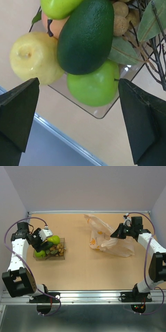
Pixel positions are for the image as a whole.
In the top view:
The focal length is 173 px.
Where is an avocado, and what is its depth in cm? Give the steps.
Position in the image: (86, 35)
Opposite edges: (63, 27), (113, 37)
Span in the image = √((113 - 63)² + (37 - 27)²) = 51 px
True span ≈ 5.3 cm
Depth = focal length · true span / span in the image = 173 · 5.3 / 51 = 18.0 cm
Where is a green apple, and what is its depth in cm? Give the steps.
Position in the image: (92, 86)
Opposite edges: (71, 94), (119, 78)
Span in the image = √((119 - 71)² + (94 - 78)²) = 51 px
True span ≈ 7.2 cm
Depth = focal length · true span / span in the image = 173 · 7.2 / 51 = 24.4 cm
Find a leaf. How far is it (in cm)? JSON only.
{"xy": [159, 9], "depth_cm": 17.5}
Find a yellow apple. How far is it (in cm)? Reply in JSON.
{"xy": [33, 58], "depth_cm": 20.6}
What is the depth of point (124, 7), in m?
0.211
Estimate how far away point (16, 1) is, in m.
0.307
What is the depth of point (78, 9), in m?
0.170
